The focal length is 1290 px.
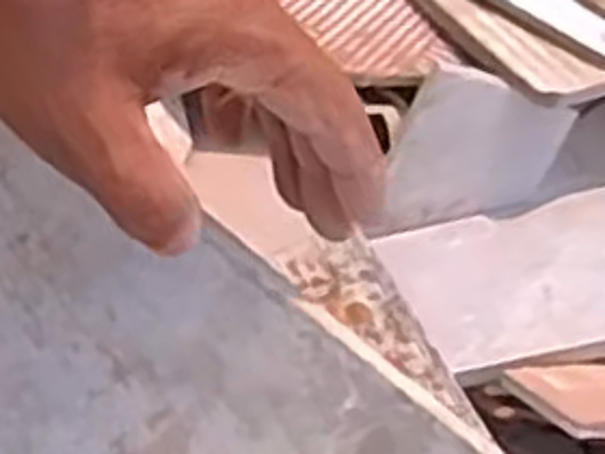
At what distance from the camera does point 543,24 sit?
57.8cm

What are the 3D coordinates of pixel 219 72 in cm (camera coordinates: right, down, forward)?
(-2.2, -4.1, 33.7)

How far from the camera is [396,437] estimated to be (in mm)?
403

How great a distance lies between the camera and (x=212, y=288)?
397 mm

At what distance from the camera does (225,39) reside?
0.333 m

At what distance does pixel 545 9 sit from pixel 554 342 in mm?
160

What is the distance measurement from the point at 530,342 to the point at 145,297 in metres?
0.175

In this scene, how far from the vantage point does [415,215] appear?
589 mm

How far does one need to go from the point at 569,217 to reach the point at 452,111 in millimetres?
69

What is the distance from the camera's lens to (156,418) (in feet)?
1.383

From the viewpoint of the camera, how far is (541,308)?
531 millimetres

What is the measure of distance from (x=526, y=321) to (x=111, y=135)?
246 millimetres

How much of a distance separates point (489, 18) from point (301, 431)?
245 millimetres

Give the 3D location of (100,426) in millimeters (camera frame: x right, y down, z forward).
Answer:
(-67, 66, 429)

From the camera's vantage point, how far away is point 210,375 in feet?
1.347

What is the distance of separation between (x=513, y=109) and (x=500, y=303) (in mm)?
88

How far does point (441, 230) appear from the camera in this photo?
586 millimetres

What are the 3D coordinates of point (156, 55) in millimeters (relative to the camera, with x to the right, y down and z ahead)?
(-38, -44, 330)
